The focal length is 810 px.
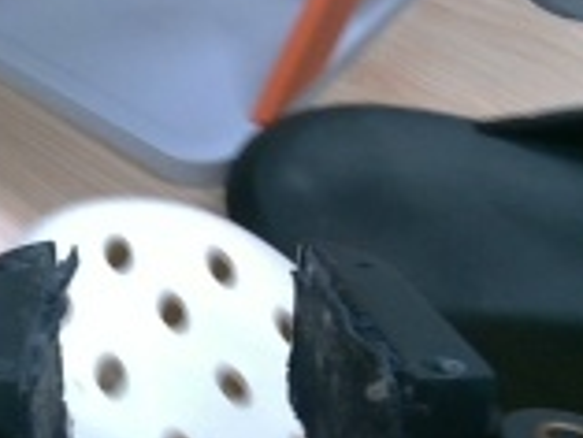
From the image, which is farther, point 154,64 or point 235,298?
point 154,64

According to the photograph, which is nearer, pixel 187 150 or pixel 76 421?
pixel 76 421

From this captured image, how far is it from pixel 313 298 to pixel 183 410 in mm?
68

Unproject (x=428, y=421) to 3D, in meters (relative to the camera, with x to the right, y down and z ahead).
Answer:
(0.012, 0.019, 0.077)

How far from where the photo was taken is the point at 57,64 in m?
0.303

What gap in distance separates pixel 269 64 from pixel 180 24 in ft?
0.137

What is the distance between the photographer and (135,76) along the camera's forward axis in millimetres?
302

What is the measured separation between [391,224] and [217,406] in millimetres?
108

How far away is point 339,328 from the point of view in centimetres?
9.1

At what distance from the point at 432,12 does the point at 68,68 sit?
0.495 feet

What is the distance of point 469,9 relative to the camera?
14.05 inches

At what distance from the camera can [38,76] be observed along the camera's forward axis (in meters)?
0.298

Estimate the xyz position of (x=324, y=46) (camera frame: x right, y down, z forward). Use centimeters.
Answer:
(1.0, -5.9, 29.2)

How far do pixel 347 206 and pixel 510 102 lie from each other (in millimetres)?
101

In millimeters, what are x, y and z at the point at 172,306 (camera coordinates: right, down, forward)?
(-27, 20, 181)

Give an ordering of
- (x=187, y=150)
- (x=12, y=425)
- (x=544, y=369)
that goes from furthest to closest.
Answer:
(x=187, y=150)
(x=544, y=369)
(x=12, y=425)

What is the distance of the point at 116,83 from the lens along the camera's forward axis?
0.298 metres

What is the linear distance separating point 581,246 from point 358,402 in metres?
0.188

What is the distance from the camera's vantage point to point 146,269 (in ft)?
0.604

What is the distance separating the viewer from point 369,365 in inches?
3.30

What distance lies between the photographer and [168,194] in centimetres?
28.0

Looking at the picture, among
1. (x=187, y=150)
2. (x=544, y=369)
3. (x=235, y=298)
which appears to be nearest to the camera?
(x=235, y=298)

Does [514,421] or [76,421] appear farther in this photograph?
[76,421]
